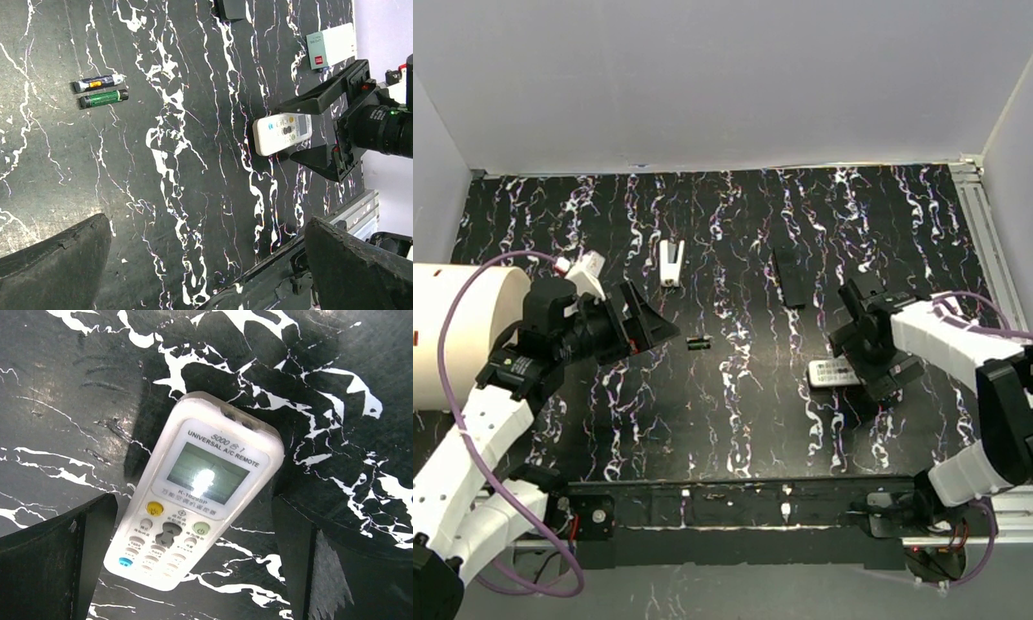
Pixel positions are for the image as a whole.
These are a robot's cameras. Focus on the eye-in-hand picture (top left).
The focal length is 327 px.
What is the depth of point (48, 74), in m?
0.26
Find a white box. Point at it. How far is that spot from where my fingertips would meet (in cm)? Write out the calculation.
Where the fingertips would meet: at (206, 220), depth ≈ 14.9 cm
White box: at (332, 47), depth ≈ 52.7 cm
Forward = object depth - fingertip depth = 52.7 - 14.9 = 37.8 cm
Right of the fingertips ≈ 19.9 cm
Down from the fingertips ≈ -23.7 cm
Total distance = √(forward² + right² + down²) = √(37.8² + 19.9² + (-23.7)²) = 48.9 cm
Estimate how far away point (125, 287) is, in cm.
31.5
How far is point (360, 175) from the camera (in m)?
0.72
